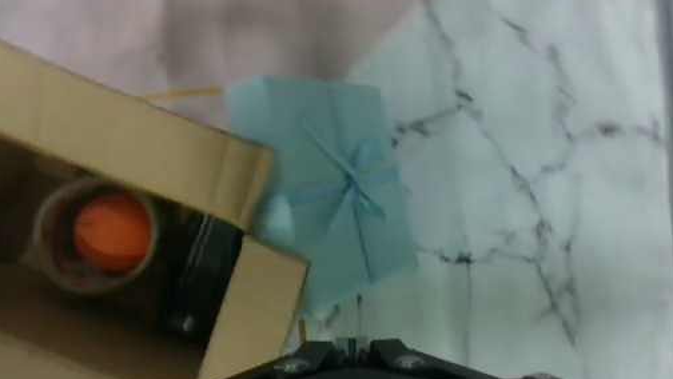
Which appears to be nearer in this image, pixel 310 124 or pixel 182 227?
pixel 310 124

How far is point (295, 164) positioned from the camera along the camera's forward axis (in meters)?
0.38

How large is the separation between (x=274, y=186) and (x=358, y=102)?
0.411ft

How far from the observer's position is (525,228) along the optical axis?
50.6 centimetres

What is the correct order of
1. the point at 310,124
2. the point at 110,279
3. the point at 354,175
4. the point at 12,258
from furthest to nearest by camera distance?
the point at 12,258
the point at 110,279
the point at 354,175
the point at 310,124

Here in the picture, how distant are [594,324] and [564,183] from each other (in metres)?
0.12

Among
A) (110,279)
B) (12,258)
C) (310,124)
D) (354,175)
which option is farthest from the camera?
(12,258)

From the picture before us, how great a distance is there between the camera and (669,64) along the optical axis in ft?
1.67

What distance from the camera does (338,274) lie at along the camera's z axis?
390mm

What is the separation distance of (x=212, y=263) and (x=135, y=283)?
0.234 feet

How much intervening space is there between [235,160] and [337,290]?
4.20 inches

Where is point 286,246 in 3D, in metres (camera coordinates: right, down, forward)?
(-0.030, 0.034, 0.367)

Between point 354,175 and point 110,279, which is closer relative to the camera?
point 354,175

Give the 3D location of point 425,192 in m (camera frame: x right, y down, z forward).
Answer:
(0.075, 0.003, 0.506)

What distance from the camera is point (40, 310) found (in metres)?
0.43

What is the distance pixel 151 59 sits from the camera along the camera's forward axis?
50.9 centimetres

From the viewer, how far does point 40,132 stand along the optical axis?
0.36 m

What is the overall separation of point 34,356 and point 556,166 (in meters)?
0.41

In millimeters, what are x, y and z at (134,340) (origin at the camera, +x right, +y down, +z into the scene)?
(-144, 108, 441)

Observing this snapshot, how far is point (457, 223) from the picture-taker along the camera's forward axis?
50.6 centimetres

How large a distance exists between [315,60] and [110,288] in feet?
0.79

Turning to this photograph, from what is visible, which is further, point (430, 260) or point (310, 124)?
point (430, 260)

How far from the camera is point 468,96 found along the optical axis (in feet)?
1.67
